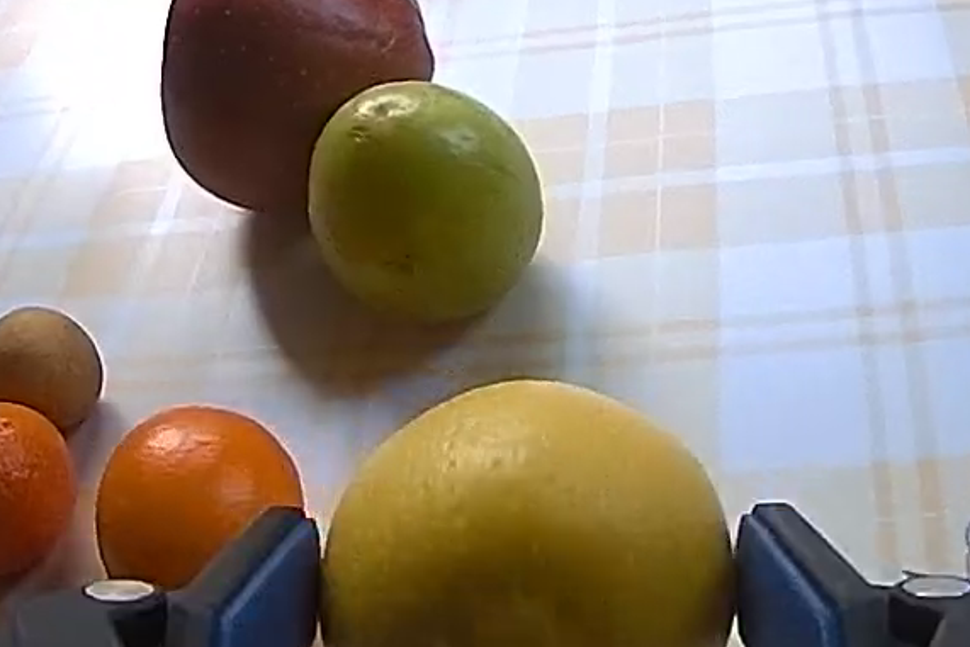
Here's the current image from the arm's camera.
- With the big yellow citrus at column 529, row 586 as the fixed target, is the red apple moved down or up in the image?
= down
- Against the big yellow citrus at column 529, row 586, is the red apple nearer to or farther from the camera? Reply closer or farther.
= farther
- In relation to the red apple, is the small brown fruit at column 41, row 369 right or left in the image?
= left
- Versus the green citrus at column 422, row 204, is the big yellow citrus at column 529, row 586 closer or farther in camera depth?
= closer
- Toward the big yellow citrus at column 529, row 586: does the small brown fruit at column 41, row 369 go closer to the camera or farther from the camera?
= closer
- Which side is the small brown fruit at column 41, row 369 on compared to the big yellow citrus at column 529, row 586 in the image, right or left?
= left
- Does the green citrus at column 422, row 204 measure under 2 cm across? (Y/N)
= N
